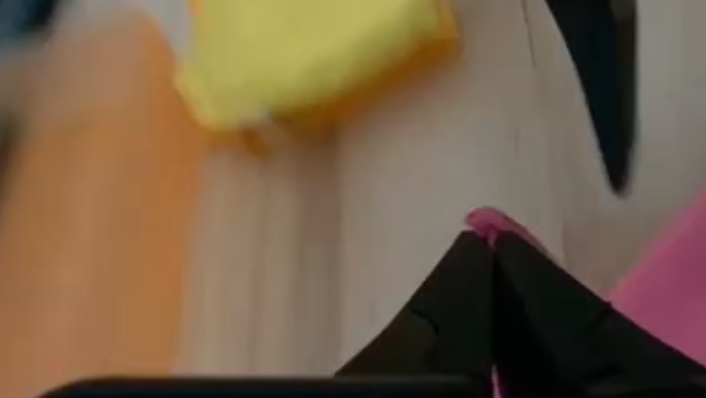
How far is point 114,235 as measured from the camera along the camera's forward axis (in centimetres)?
39.5

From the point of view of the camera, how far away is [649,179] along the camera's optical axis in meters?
0.252

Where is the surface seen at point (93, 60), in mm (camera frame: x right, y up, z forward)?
(-168, 92, 418)

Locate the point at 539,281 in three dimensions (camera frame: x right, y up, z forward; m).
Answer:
(0.026, -0.011, 0.081)

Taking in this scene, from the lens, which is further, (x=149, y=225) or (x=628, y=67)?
(x=149, y=225)

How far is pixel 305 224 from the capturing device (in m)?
0.332

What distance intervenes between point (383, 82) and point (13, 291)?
0.272 metres

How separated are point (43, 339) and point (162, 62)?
183 mm

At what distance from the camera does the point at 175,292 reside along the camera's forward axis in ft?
1.164

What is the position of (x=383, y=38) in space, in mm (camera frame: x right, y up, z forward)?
(17, 86, 318)

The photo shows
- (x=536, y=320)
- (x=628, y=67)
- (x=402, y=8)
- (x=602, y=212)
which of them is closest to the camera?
(x=536, y=320)

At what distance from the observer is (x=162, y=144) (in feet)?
1.344

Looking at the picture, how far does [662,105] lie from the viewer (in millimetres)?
262

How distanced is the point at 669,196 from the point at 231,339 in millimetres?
225

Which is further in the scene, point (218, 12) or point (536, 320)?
point (218, 12)

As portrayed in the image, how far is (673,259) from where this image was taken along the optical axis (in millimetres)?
235

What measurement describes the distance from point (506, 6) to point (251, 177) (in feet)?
0.579

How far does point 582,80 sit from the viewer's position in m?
0.152

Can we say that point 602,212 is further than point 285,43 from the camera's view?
No

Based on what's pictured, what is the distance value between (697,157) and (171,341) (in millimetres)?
280

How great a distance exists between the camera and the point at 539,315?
0.072 m

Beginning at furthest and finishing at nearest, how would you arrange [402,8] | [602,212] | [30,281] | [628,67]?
[30,281]
[402,8]
[602,212]
[628,67]

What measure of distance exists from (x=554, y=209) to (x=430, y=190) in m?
0.065
